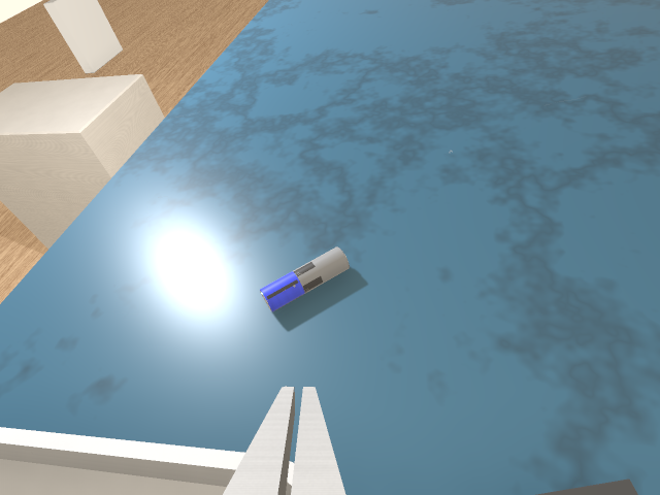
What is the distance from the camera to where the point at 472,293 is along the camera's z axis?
0.214 metres

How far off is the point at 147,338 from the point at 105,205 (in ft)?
0.484

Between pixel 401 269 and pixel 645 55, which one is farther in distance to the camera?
pixel 645 55

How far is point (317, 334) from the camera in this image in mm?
213

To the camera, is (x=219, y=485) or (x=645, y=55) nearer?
(x=219, y=485)

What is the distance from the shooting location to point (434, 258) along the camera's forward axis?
0.234m

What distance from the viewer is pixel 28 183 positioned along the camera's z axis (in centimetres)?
119.9

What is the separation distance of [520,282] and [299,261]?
0.123m

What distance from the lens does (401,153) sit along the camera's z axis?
0.306m

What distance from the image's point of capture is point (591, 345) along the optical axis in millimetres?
185

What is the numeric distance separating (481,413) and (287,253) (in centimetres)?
13.9

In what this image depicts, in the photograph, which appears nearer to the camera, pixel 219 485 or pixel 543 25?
pixel 219 485

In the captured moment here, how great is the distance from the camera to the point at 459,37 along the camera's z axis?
1.387ft

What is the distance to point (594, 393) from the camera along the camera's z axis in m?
0.172

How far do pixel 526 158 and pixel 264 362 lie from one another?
216 mm

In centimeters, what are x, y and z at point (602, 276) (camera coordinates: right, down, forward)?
(13.7, 1.5, 20.8)

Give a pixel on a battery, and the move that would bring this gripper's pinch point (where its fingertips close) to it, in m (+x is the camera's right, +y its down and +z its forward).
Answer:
[304,278], offset (-0.004, -0.030, 0.094)

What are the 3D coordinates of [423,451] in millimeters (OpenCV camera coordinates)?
(38, 83, 168)
